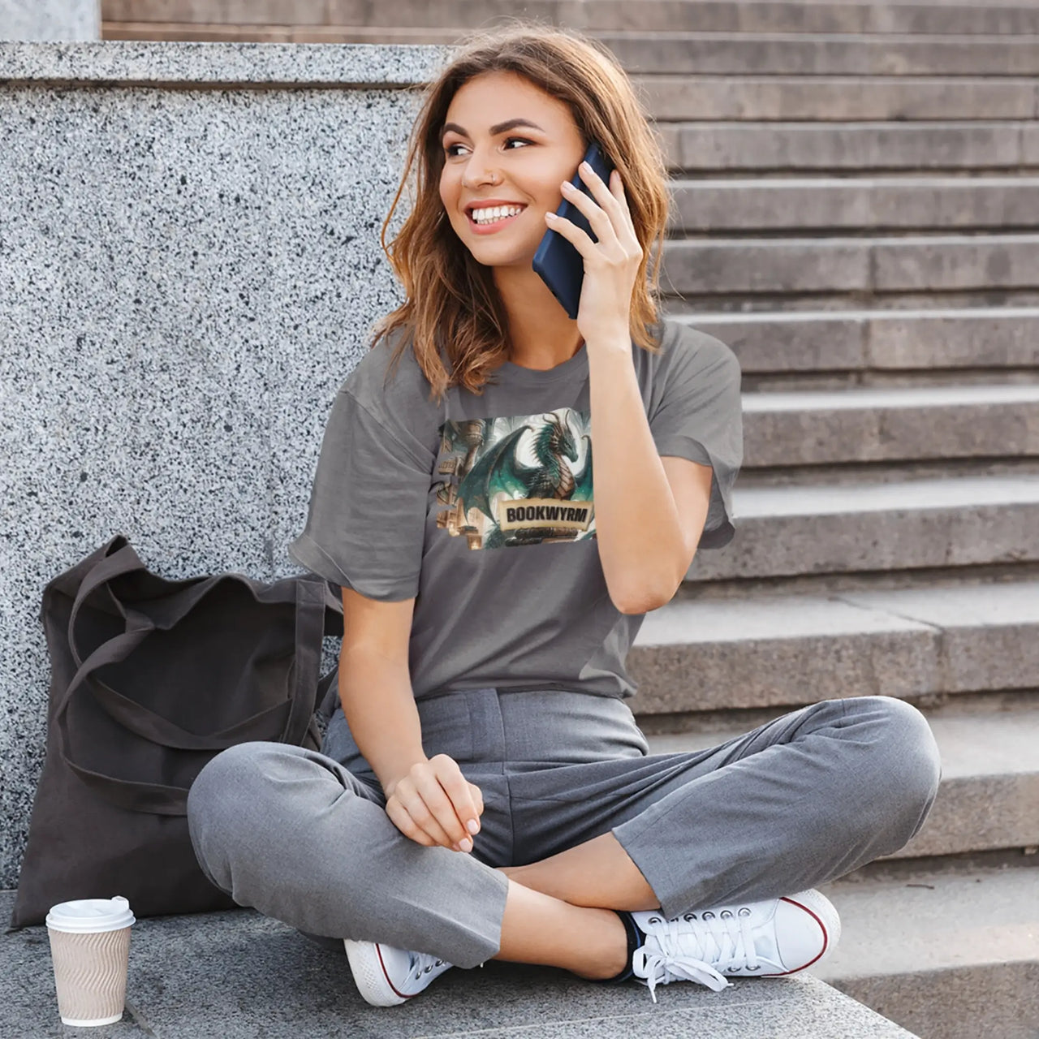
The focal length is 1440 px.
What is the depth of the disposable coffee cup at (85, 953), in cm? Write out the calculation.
Edges: (90, 899), (90, 1026)
Physical size ≈ 18.1 cm
Apparent size = 1026 - 899 = 127 px
Distance = focal length * physical size / apparent size = 1440 * 18.1 / 127 = 205.2 cm
